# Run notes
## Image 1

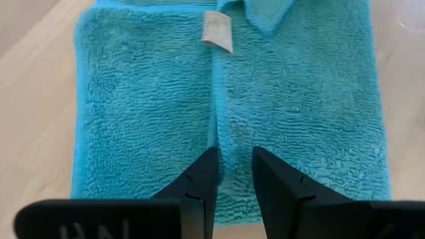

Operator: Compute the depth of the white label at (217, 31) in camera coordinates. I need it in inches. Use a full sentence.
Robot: The range from the camera to the white label at (217, 31) is 5.0 inches.
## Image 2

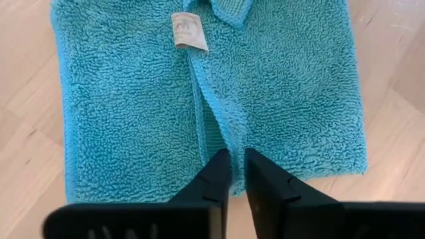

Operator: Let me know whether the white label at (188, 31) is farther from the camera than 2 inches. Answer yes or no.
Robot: Yes.
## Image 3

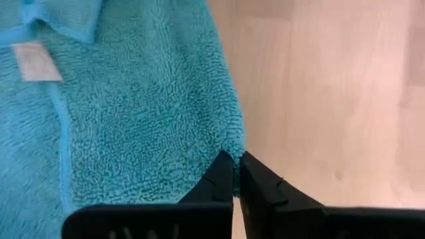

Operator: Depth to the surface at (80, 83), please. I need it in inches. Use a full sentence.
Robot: The z-distance from the camera to the surface at (80, 83) is 5.2 inches.
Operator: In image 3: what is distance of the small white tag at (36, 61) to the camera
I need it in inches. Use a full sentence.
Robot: The distance between the camera and the small white tag at (36, 61) comes out to 5.0 inches.
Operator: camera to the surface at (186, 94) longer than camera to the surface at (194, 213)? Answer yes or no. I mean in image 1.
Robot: Yes.
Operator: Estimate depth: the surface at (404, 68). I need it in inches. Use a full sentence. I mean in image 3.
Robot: The photo places the surface at (404, 68) at a depth of 6.3 inches.
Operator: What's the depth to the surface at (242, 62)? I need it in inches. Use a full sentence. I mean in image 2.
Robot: The estimated depth of the surface at (242, 62) from the camera is 5.3 inches.
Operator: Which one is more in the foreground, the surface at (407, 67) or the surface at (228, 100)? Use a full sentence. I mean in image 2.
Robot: Of the surface at (228, 100) and the surface at (407, 67), the one nearer the lens is the surface at (228, 100).
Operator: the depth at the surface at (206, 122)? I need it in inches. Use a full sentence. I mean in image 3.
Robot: The camera is separated from the surface at (206, 122) by 4.7 inches.
